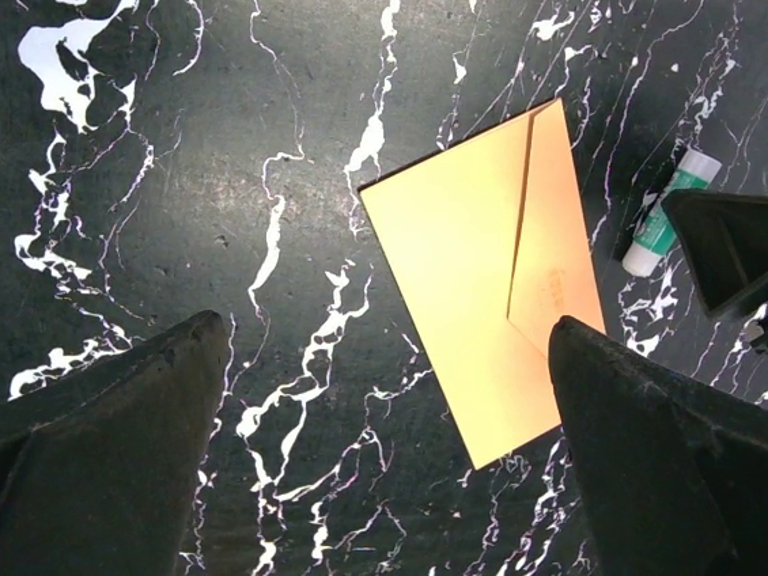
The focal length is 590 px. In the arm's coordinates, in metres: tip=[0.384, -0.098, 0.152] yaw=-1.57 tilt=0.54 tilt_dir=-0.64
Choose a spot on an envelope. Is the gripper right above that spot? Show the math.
Envelope: at (475, 215)
Spot straight below the gripper: (288, 171)
Gap right in the image ≈ 0.093 m
Gap up in the image ≈ -0.032 m
Image right, in the arm's axes = (cos(yaw), sin(yaw)) = (cos(-1.57), sin(-1.57)) = (0.001, -1.000)
Image up, in the arm's axes = (-sin(yaw), cos(yaw)) = (1.000, 0.001)
Move = gap right * image right + gap up * image up = 0.093 * (0.001, -1.000) + (-0.032) * (1.000, 0.001) = (-0.032, -0.093) m
Goal = tip + move = (0.384, -0.098) + (-0.032, -0.093) = (0.352, -0.191) m
Distance to move = sqrt((-0.032)^2 + (-0.093)^2) = 0.098 m
Lined up (within 0.02 m)? 0.098 >= 0.02, so no
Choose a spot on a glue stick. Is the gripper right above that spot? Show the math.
Glue stick: at (699, 167)
Spot straight below the gripper: (288, 171)
Gap right in the image ≈ 0.220 m
Gap up in the image ≈ -0.014 m
Image right, in the arm's axes = (cos(yaw), sin(yaw)) = (cos(-1.57), sin(-1.57)) = (0.001, -1.000)
Image up, in the arm's axes = (-sin(yaw), cos(yaw)) = (1.000, 0.001)
Move = gap right * image right + gap up * image up = 0.220 * (0.001, -1.000) + (-0.014) * (1.000, 0.001) = (-0.014, -0.220) m
Goal = tip + move = (0.384, -0.098) + (-0.014, -0.220) = (0.370, -0.318) m
Distance to move = sqrt((-0.014)^2 + (-0.220)^2) = 0.220 m
Lined up (within 0.02 m)? 0.220 >= 0.02, so no
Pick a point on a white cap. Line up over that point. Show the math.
White cap: at (643, 260)
Spot straight below the gripper: (288, 171)
Gap right in the image ≈ 0.196 m
Gap up in the image ≈ -0.068 m
Image right, in the arm's axes = (cos(yaw), sin(yaw)) = (cos(-1.57), sin(-1.57)) = (0.001, -1.000)
Image up, in the arm's axes = (-sin(yaw), cos(yaw)) = (1.000, 0.001)
Move = gap right * image right + gap up * image up = 0.196 * (0.001, -1.000) + (-0.068) * (1.000, 0.001) = (-0.068, -0.196) m
Goal = tip + move = (0.384, -0.098) + (-0.068, -0.196) = (0.316, -0.294) m
Distance to move = sqrt((-0.068)^2 + (-0.196)^2) = 0.207 m
Lined up to begin with (within 0.02 m)? 0.207 >= 0.02, so no
